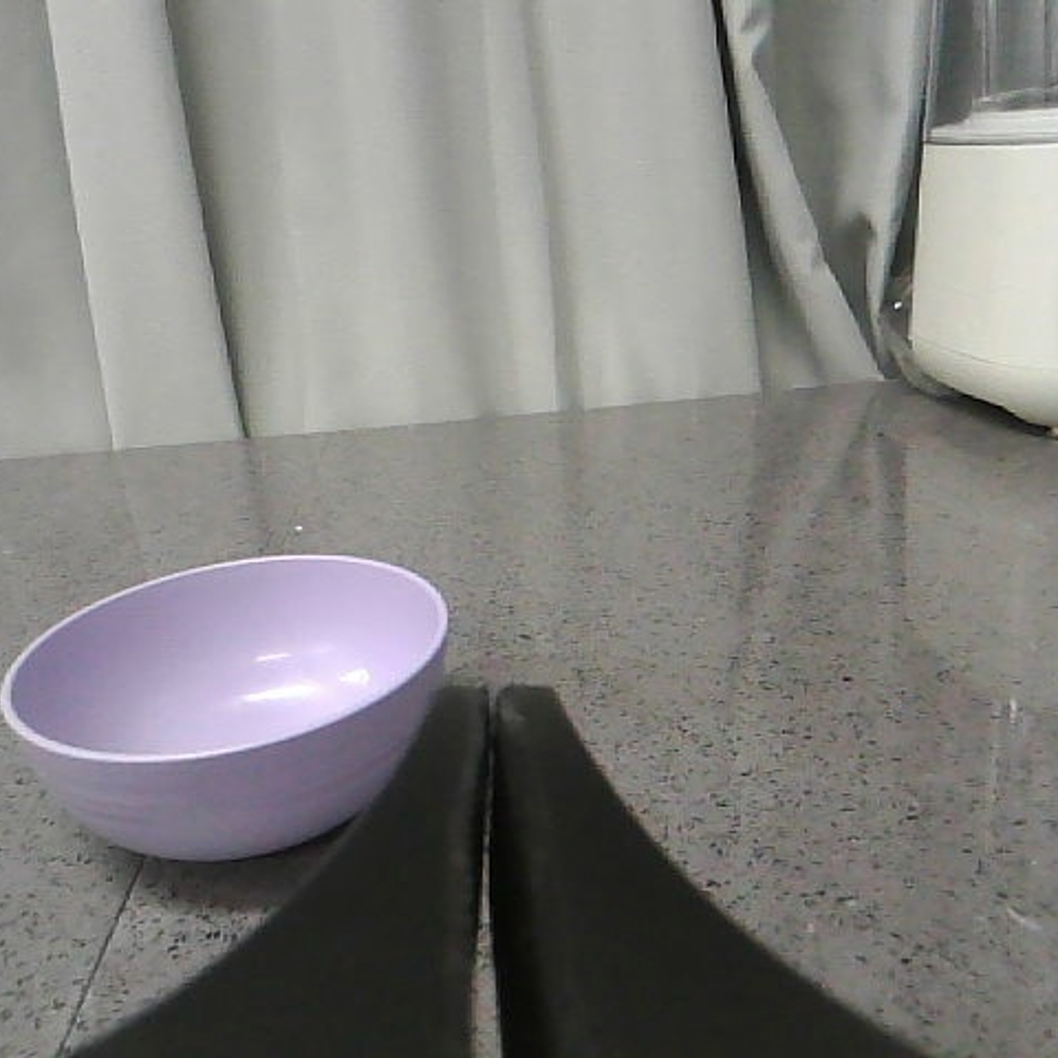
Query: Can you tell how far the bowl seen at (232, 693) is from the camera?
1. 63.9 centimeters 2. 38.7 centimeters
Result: 2. 38.7 centimeters
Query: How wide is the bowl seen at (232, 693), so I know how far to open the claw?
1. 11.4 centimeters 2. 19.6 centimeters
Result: 1. 11.4 centimeters
